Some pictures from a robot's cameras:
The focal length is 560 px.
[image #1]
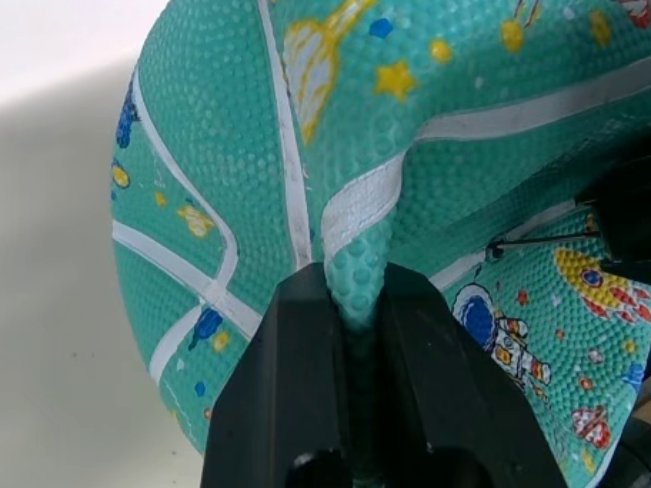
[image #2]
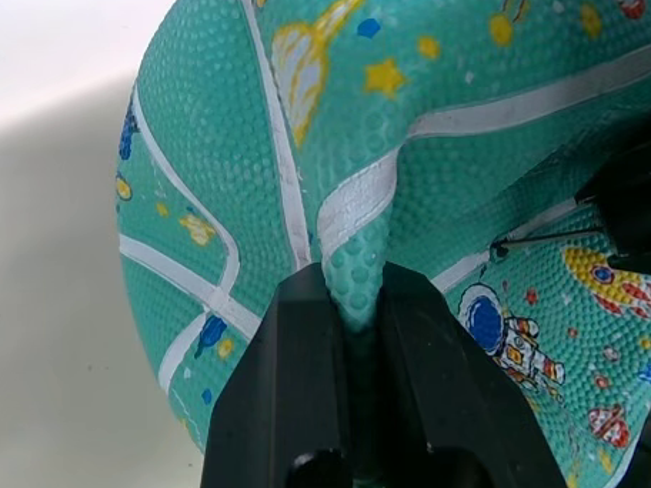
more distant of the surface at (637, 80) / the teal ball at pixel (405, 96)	the surface at (637, 80)
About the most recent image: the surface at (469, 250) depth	14 cm
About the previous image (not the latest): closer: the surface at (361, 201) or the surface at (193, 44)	the surface at (361, 201)
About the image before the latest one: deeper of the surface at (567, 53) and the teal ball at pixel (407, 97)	the surface at (567, 53)
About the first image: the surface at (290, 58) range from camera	8 cm
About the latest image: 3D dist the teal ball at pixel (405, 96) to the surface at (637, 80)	7 cm
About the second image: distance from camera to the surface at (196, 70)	11 cm
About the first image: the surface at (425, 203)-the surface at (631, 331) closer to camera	the surface at (425, 203)
